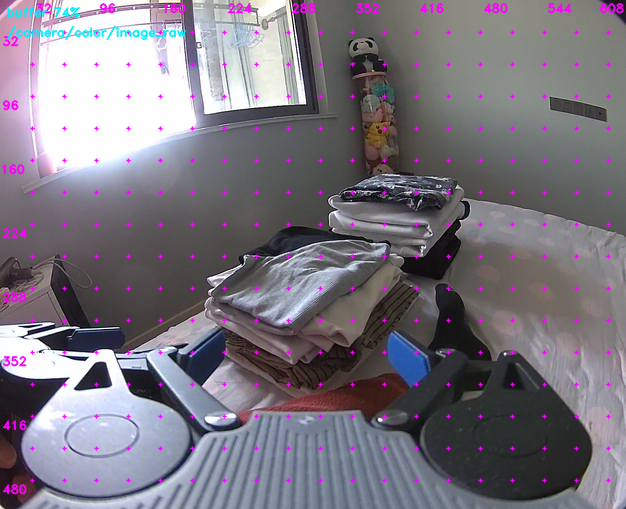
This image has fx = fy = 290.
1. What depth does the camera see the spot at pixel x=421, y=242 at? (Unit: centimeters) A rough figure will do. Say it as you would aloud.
Fifty-six centimetres
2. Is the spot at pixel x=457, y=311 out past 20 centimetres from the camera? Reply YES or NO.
YES
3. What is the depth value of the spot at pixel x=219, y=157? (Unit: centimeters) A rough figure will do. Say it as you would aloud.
One hundred thirty-six centimetres
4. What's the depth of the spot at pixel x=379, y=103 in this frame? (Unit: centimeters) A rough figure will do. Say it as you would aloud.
One hundred eighty-five centimetres
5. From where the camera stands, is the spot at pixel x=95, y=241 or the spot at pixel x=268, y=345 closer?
The spot at pixel x=268, y=345
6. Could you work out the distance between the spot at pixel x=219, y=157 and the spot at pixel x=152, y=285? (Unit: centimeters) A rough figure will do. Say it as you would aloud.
Seventy-one centimetres
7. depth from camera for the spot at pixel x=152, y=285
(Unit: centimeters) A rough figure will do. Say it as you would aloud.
One hundred twenty-seven centimetres
